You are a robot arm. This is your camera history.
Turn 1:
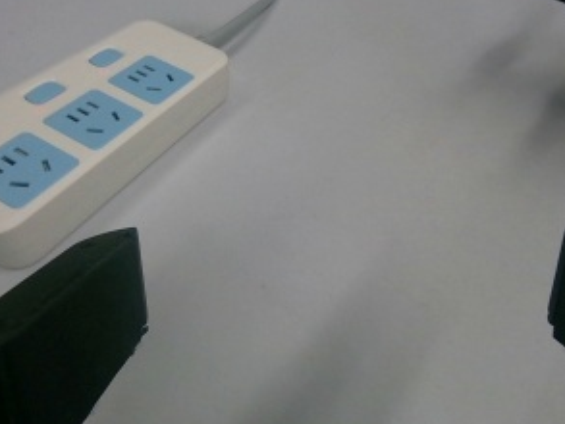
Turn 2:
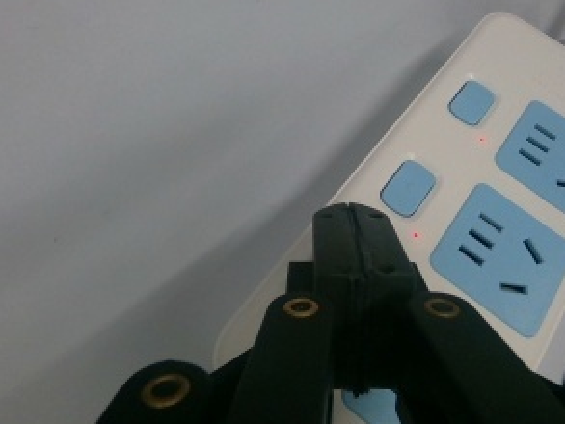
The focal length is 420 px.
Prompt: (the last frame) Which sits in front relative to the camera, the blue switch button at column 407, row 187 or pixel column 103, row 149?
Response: blue switch button at column 407, row 187

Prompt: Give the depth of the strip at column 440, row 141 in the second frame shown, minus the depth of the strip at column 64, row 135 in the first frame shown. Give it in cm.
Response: -7.6

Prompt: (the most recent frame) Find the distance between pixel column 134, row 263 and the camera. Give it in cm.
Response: 13.8

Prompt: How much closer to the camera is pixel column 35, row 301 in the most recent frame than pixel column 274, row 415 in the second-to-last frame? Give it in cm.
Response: 3.7

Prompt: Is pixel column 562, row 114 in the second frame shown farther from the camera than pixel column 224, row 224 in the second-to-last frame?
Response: No.

